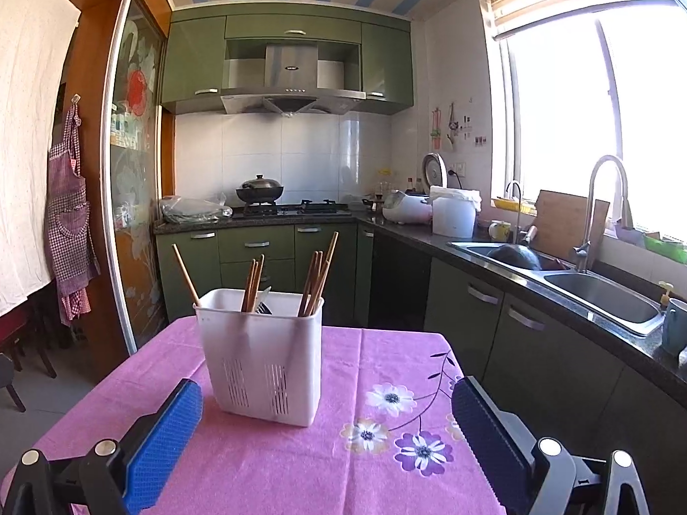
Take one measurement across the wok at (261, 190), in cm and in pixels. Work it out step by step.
Physical span ≈ 26.7 cm
Edge pixels: (241, 200), (278, 182)
Apparent span = √((278 - 241)² + (200 - 182)²) = 41 px
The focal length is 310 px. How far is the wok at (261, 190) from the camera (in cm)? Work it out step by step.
Depth = focal length × physical span / apparent span = 310 × 26.7 / 41 = 201.9 cm
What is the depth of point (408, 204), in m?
1.502
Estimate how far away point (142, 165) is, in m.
1.457
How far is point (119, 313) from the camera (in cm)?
120.7
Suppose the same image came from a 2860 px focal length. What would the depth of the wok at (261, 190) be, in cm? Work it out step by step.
Depth = focal length × physical span / apparent span = 2860 × 26.7 / 41 = 1862.5 cm
